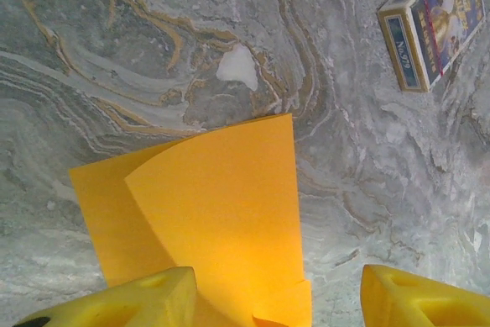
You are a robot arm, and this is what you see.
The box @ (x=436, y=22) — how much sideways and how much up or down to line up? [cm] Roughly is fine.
Adjust 10 centimetres to the right and 6 centimetres up.
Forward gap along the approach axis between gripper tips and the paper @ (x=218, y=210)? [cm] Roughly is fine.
Around 6 centimetres forward.
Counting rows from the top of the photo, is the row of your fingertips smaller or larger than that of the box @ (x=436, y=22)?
The row number is larger for the fingertips.
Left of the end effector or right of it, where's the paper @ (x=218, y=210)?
Pretty sure it's left.
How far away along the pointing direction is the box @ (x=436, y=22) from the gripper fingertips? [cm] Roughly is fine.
About 15 centimetres along the axis.
